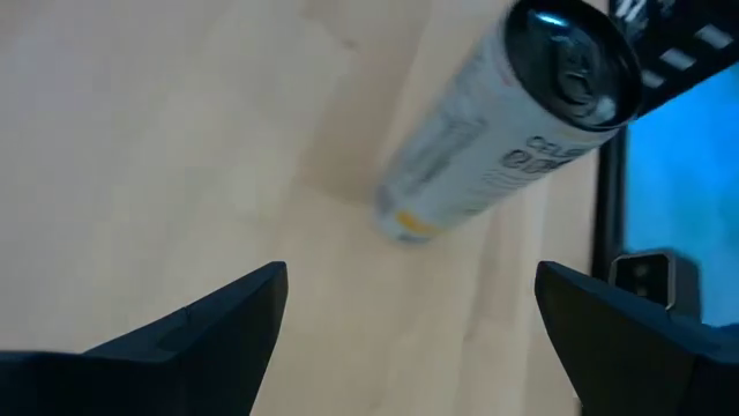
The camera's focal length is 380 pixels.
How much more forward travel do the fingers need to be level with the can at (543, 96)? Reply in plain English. In the gripper's forward direction, the gap from the tips to the can at (543, 96) measures 0.8 inches.
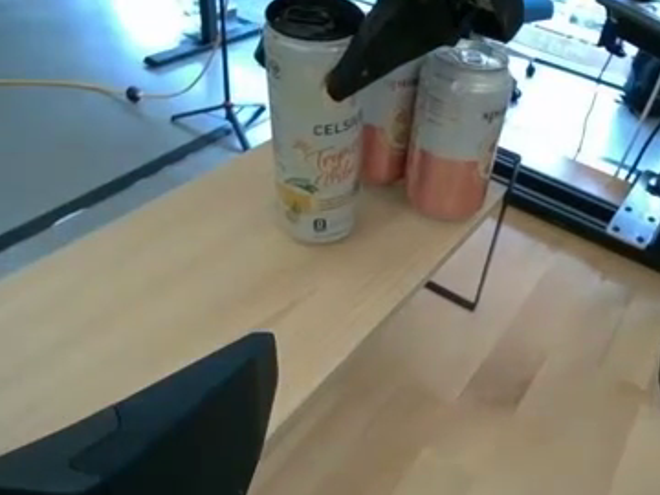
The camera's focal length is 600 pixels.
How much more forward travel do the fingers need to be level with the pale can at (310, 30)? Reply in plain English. In the gripper's forward direction, the gap from the tips to the pale can at (310, 30) measures 10.0 inches.
